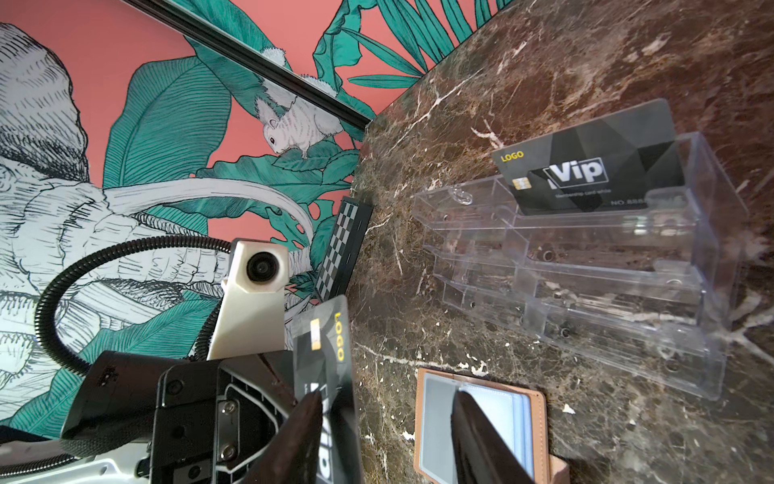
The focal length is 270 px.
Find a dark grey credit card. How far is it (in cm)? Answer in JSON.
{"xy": [592, 167], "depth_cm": 14.6}
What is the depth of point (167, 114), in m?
0.618
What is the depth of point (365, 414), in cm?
43.9
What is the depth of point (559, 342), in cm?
22.3
